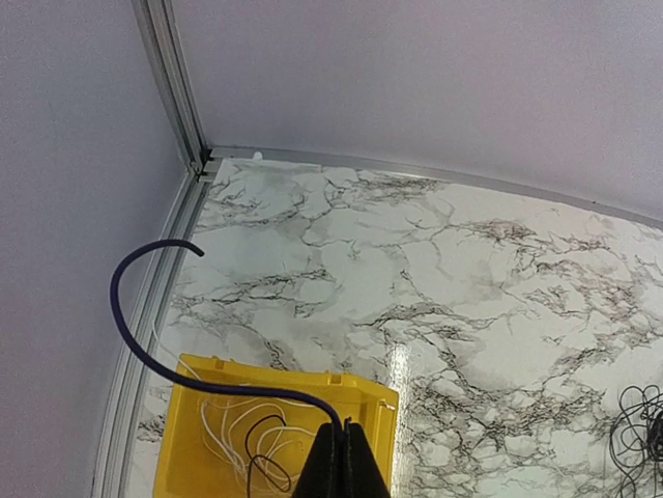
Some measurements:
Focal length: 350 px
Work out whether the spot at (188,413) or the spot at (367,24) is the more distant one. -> spot at (367,24)
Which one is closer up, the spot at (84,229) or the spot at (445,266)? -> spot at (84,229)
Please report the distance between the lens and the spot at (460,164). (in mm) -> 462
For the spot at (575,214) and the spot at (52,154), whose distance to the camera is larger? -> spot at (575,214)
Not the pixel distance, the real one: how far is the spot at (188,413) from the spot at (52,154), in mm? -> 244
